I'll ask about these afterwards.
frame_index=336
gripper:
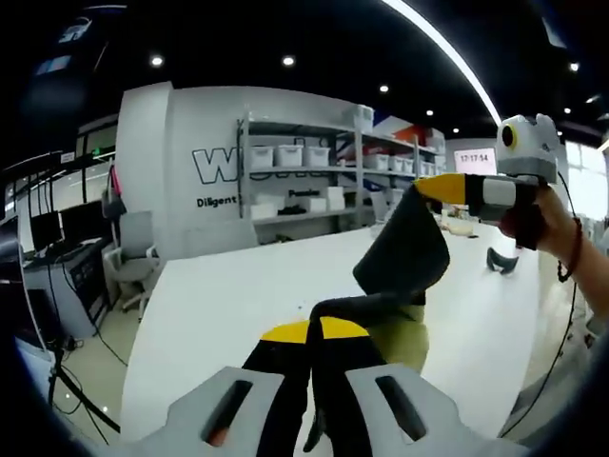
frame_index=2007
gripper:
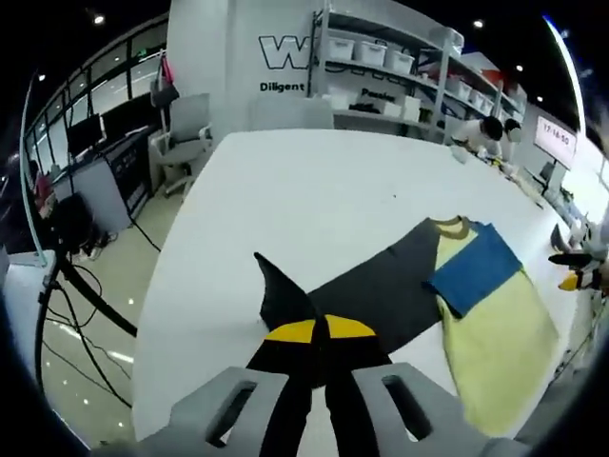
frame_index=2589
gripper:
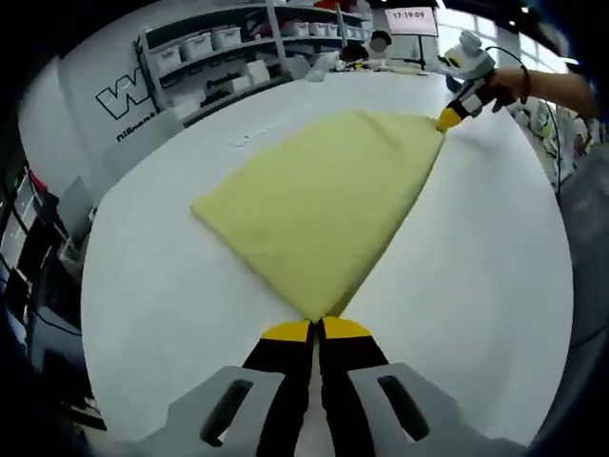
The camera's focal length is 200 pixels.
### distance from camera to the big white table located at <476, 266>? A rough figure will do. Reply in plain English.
The camera is separated from the big white table located at <476, 266> by 12 cm.

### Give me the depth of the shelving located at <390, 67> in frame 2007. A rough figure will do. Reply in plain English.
The z-distance from the camera to the shelving located at <390, 67> in frame 2007 is 151 cm.

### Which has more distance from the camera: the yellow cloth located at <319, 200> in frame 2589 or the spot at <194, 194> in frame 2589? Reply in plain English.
Comparing the yellow cloth located at <319, 200> in frame 2589 and the spot at <194, 194> in frame 2589, the more distant object is the spot at <194, 194> in frame 2589.

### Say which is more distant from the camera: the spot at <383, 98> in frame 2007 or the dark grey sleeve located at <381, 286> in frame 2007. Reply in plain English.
In terms of distance to the camera, between the spot at <383, 98> in frame 2007 and the dark grey sleeve located at <381, 286> in frame 2007 the larger belongs to the spot at <383, 98> in frame 2007.

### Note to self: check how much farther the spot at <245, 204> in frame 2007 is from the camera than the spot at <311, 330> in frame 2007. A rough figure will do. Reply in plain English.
The spot at <245, 204> in frame 2007 sits deeper in the scene than the spot at <311, 330> in frame 2007, by 30 cm.

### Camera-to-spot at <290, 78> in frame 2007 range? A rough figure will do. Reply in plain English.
The spot at <290, 78> in frame 2007 has a depth from the camera of 192 cm.

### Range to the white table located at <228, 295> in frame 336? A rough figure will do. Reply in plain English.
The z-distance from the camera to the white table located at <228, 295> in frame 336 is 59 cm.

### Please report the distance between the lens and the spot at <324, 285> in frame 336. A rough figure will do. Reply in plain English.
Measured from the camera, the spot at <324, 285> in frame 336 is 66 cm away.

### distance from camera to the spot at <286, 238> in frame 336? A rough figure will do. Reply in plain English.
The spot at <286, 238> in frame 336 has a depth from the camera of 270 cm.

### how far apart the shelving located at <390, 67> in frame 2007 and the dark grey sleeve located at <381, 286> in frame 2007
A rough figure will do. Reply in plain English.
The actual distance between the shelving located at <390, 67> in frame 2007 and the dark grey sleeve located at <381, 286> in frame 2007 is close to 233 cm.

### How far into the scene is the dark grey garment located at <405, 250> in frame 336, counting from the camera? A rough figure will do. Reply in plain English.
The distance between the lens and the dark grey garment located at <405, 250> in frame 336 is 17 cm.

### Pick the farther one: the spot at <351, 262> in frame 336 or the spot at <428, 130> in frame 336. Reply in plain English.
Of the spot at <351, 262> in frame 336 and the spot at <428, 130> in frame 336, the more remote from the camera is the spot at <428, 130> in frame 336.

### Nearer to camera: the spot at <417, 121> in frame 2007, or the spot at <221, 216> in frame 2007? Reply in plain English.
In the depth comparison of the spot at <417, 121> in frame 2007 and the spot at <221, 216> in frame 2007, the closer one is the spot at <221, 216> in frame 2007.

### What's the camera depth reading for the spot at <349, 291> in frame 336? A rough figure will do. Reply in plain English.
The distance between the lens and the spot at <349, 291> in frame 336 is 61 cm.

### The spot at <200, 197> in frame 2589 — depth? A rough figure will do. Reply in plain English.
The spot at <200, 197> in frame 2589 lies at roughly 25 cm from the camera.

